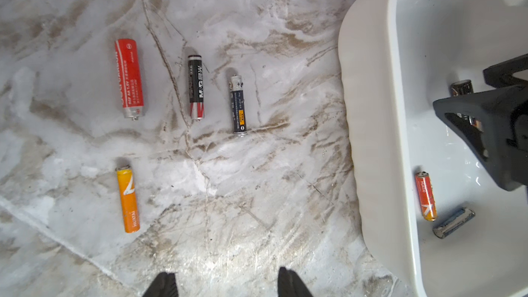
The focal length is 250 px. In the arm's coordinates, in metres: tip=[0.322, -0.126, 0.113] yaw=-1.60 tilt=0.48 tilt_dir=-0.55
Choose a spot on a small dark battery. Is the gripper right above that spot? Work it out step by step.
Small dark battery: at (236, 82)
Where the gripper would land: (194, 202)
Offset right in the picture: about 0.030 m
Offset up in the picture: about 0.085 m
Picture right, in the arm's axes = (cos(yaw), sin(yaw)) = (cos(-1.60), sin(-1.60)) = (-0.029, -1.000)
Picture up, in the arm's axes = (-sin(yaw), cos(yaw)) = (1.000, -0.029)
Move = offset right * picture right + offset up * picture up = 0.030 * (-0.029, -1.000) + 0.085 * (1.000, -0.029) = (0.084, -0.032) m
Target = tip + move = (0.322, -0.126) + (0.084, -0.032) = (0.406, -0.158) m
Distance to move = sqrt(0.084^2 + (-0.032)^2) = 0.090 m
Lined up (within 0.02 m)? 0.090 >= 0.02, so no
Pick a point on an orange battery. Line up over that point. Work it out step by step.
Orange battery: at (128, 200)
Where the gripper would land: (194, 202)
Offset right in the picture: about -0.047 m
Offset up in the picture: about 0.007 m
Picture right, in the arm's axes = (cos(yaw), sin(yaw)) = (cos(-1.60), sin(-1.60)) = (-0.029, -1.000)
Picture up, in the arm's axes = (-sin(yaw), cos(yaw)) = (1.000, -0.029)
Move = offset right * picture right + offset up * picture up = -0.047 * (-0.029, -1.000) + 0.007 * (1.000, -0.029) = (0.008, 0.047) m
Target = tip + move = (0.322, -0.126) + (0.008, 0.047) = (0.330, -0.079) m
Distance to move = sqrt(0.008^2 + 0.047^2) = 0.048 m
Lined up to begin with (within 0.02 m)? 0.048 >= 0.02, so no
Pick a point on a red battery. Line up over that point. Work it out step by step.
Red battery: at (128, 63)
Where the gripper would land: (194, 202)
Offset right in the picture: about -0.044 m
Offset up in the picture: about 0.093 m
Picture right, in the arm's axes = (cos(yaw), sin(yaw)) = (cos(-1.60), sin(-1.60)) = (-0.029, -1.000)
Picture up, in the arm's axes = (-sin(yaw), cos(yaw)) = (1.000, -0.029)
Move = offset right * picture right + offset up * picture up = -0.044 * (-0.029, -1.000) + 0.093 * (1.000, -0.029) = (0.094, 0.041) m
Target = tip + move = (0.322, -0.126) + (0.094, 0.041) = (0.416, -0.085) m
Distance to move = sqrt(0.094^2 + 0.041^2) = 0.103 m
Lined up to begin with (within 0.02 m)? 0.103 >= 0.02, so no
